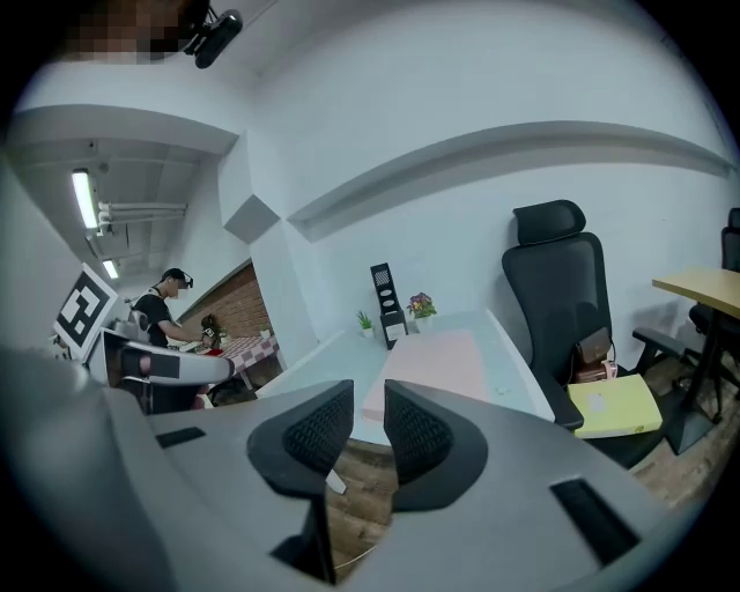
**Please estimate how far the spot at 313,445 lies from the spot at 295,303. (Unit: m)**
0.986 metres

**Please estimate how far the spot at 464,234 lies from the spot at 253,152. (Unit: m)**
1.240 metres

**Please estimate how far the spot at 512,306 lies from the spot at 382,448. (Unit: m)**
0.820 metres

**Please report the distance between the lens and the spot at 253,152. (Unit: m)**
0.742 metres

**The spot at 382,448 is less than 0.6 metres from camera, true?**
Yes

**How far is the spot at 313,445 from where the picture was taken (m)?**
0.065 metres

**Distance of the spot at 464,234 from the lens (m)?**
0.720 metres

